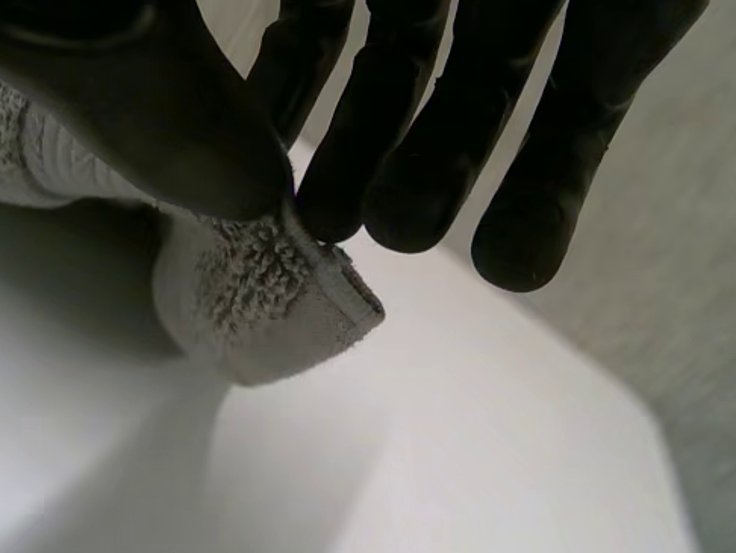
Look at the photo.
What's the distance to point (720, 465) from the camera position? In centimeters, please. approx. 69.6 centimeters
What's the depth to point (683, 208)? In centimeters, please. approx. 63.3 centimeters
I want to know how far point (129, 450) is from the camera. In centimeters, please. approx. 21.9 centimeters
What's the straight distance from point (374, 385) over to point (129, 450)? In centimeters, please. approx. 17.8 centimeters
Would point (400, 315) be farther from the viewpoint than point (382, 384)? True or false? true
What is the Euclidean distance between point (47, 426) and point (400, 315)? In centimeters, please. approx. 30.8 centimeters
